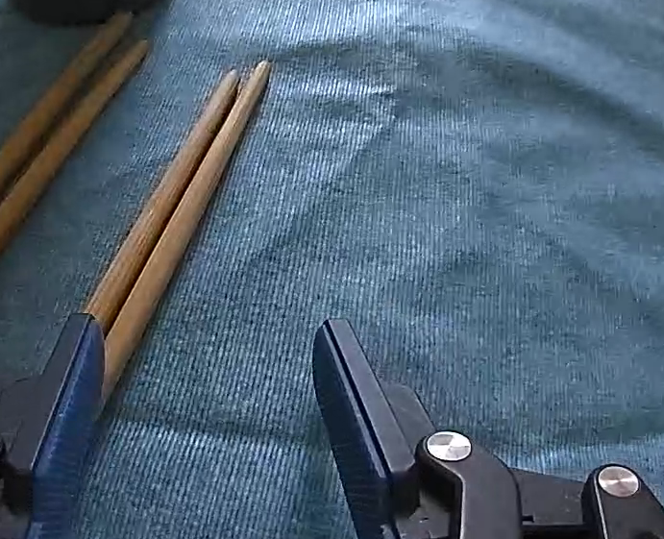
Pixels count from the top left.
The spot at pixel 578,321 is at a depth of 152 millimetres.
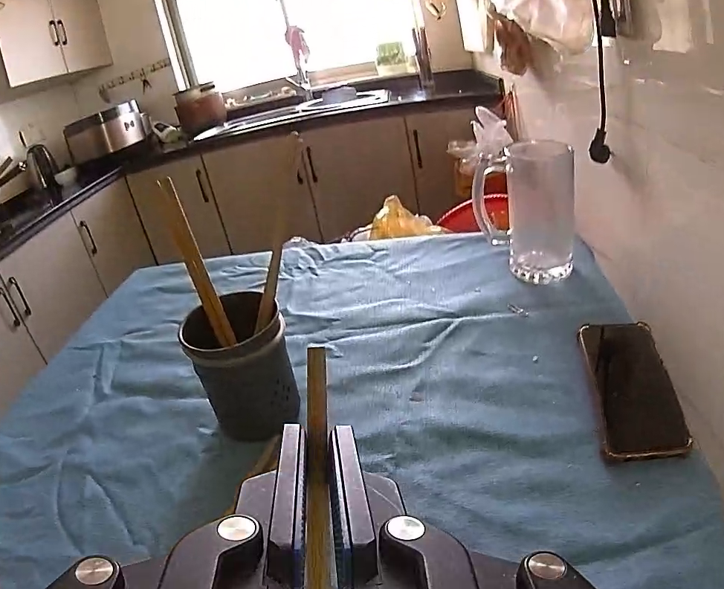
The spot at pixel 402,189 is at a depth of 1569 millimetres.
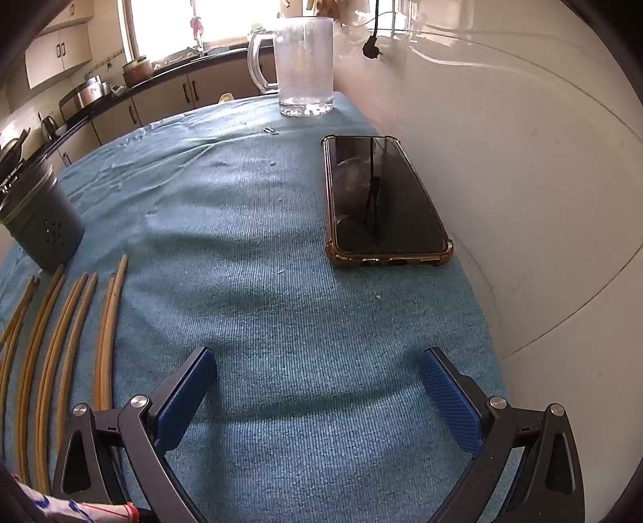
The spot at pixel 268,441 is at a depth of 89 millimetres.
